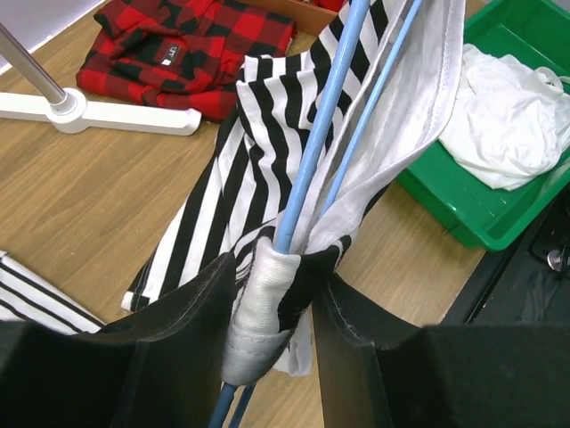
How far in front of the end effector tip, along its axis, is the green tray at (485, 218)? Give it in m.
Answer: 0.216
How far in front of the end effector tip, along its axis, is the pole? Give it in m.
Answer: 0.298
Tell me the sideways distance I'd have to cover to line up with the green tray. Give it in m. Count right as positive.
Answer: 0.273
